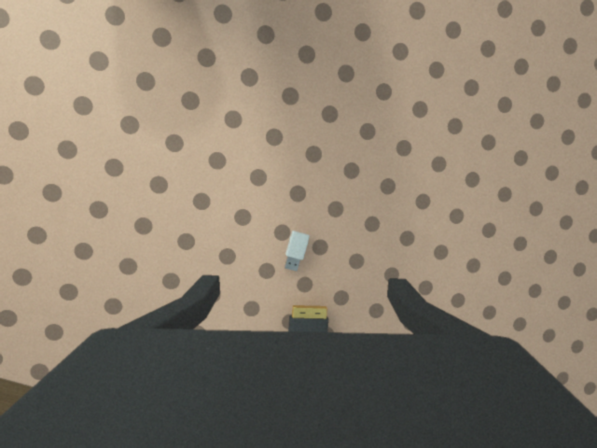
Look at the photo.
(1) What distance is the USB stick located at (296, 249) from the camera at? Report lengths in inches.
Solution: about 11.8 inches
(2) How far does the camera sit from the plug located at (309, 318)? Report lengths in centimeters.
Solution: about 30.8 centimeters
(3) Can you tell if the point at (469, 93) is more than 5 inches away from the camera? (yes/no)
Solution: yes
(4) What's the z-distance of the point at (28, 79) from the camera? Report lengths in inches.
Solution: about 10.5 inches
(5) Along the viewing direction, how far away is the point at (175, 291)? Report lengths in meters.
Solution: about 0.300 meters
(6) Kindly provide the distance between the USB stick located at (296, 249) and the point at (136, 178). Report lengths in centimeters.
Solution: about 15.1 centimeters
